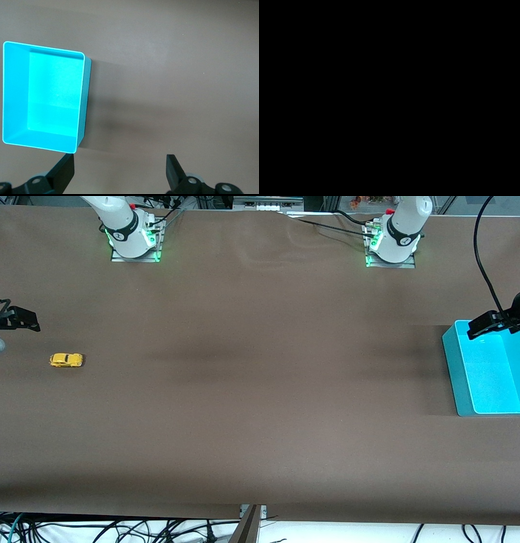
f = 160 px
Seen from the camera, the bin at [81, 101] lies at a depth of 19 inches.
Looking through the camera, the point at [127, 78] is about 22 inches away.
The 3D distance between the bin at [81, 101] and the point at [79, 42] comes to 8 inches.
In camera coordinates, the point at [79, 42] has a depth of 21 inches.
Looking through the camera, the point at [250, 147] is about 23 inches away.
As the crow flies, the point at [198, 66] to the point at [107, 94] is 13 inches.
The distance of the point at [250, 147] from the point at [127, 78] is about 21 inches.
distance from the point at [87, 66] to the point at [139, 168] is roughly 17 inches
